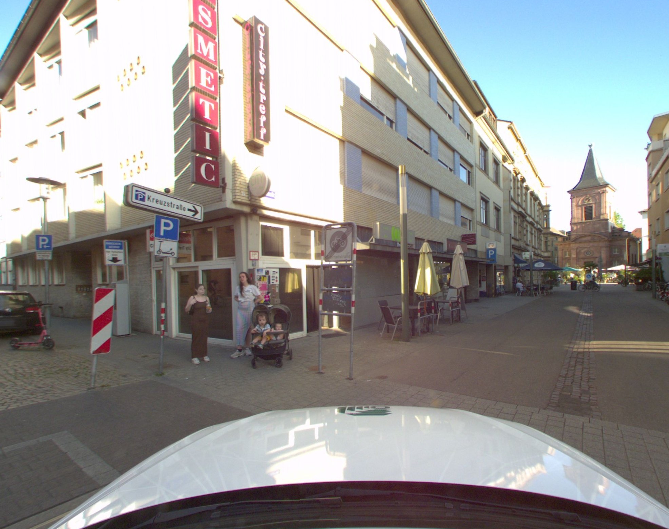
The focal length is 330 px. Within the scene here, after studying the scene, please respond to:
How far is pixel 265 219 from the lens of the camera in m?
8.33

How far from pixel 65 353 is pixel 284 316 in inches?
228

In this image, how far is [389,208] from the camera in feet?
39.7

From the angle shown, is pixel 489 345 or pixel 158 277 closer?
pixel 489 345

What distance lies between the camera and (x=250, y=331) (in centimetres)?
720

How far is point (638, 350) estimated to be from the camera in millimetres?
6373

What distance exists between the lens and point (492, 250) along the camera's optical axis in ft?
74.5

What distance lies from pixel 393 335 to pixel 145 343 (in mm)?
6486

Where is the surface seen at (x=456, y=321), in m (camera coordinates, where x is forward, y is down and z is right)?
(11.40, 2.01, 4.43)

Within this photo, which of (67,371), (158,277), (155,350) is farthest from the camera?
(158,277)

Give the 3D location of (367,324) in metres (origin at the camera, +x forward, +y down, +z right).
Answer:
(10.65, 1.94, 1.10)

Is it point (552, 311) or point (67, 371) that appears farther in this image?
point (552, 311)

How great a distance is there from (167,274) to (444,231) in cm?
1246

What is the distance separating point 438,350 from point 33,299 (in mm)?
12905

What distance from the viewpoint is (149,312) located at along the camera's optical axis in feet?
34.1

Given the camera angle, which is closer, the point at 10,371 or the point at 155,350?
the point at 10,371

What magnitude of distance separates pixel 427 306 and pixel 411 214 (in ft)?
17.0

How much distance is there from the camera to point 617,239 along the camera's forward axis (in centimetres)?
6847

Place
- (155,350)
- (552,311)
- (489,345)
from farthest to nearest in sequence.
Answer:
(552,311), (155,350), (489,345)

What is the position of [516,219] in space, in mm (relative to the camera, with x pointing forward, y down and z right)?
(32663, -4545, 18823)

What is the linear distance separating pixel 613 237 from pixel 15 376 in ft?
298

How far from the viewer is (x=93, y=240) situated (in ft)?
40.5

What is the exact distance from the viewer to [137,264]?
11.0 m
